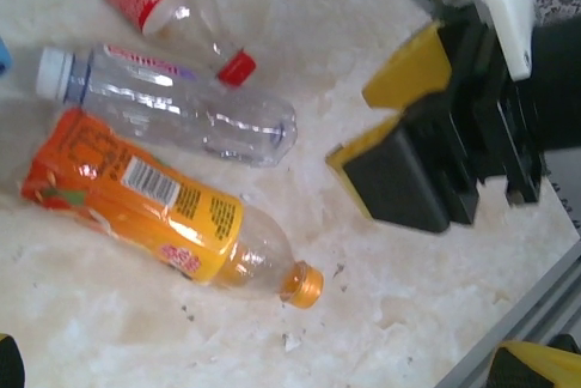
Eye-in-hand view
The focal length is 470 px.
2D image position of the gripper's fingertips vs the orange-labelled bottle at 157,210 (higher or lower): Lower
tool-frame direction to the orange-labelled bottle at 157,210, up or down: Down
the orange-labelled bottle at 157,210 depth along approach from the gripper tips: 17 cm
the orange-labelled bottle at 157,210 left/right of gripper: Left
